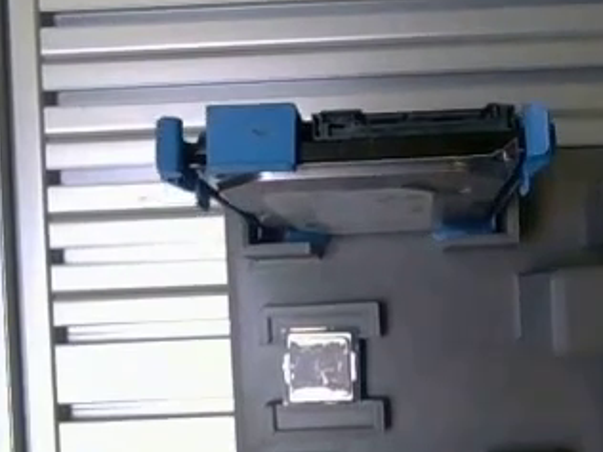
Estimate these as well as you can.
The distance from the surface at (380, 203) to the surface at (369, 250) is 0.09 m.
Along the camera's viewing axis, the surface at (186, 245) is 0.39 m out.
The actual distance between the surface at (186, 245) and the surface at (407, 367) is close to 0.13 m.
